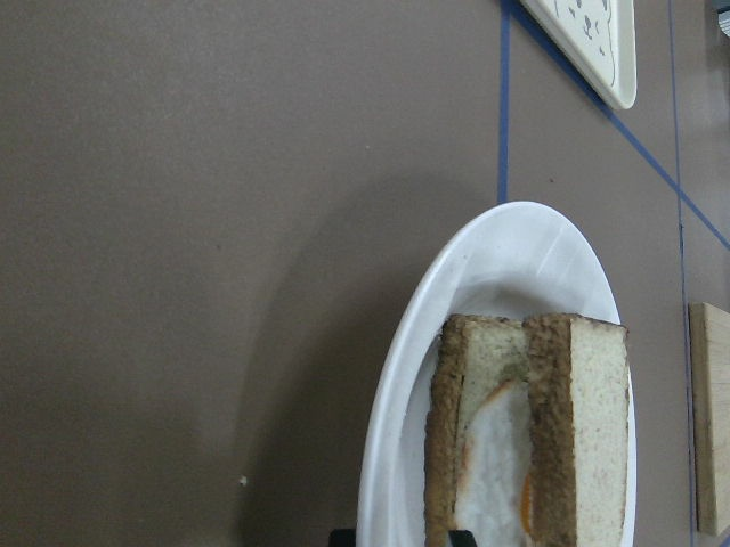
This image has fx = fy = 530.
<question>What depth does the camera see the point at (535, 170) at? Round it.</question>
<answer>31cm</answer>
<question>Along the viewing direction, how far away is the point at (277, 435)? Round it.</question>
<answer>16cm</answer>
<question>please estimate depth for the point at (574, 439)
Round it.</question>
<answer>18cm</answer>
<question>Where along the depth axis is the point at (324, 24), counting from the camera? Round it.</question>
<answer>19cm</answer>
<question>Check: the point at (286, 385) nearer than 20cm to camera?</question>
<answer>yes</answer>
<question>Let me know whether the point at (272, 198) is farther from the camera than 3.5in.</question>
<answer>yes</answer>
